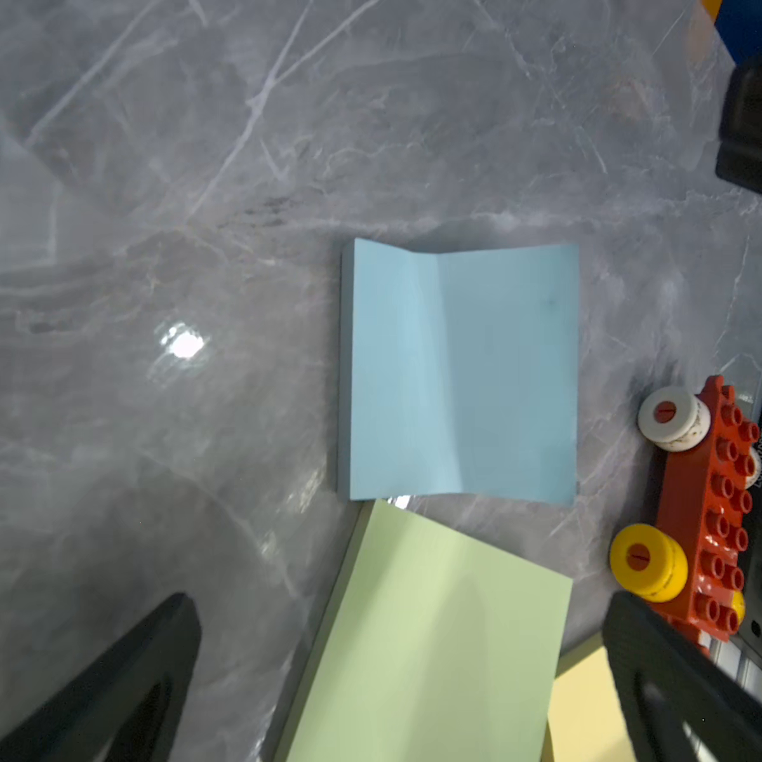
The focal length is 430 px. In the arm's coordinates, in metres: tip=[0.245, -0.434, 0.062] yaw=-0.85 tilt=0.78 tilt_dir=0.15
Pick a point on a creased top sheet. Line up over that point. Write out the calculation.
Creased top sheet: pixel (458, 370)
Going straight down, the gripper lands at: (343, 572)
Gap right in the picture ≈ 0.039 m
Gap up in the picture ≈ 0.059 m
Picture right, in the arm's axes = (cos(yaw), sin(yaw)) = (cos(-0.85), sin(-0.85)) = (0.660, -0.751)
Picture up, in the arm's axes = (-sin(yaw), cos(yaw)) = (0.751, 0.660)
Move = gap right × picture right + gap up × picture up = 0.039 × (0.660, -0.751) + 0.059 × (0.751, 0.660) = (0.070, 0.010) m
Goal = tip + move = (0.245, -0.434) + (0.070, 0.010) = (0.315, -0.424) m
Length of the move = √(0.070² + 0.010²) = 0.071 m
Lined up to begin with (within 0.02 m)? 0.071 ≥ 0.02, so no
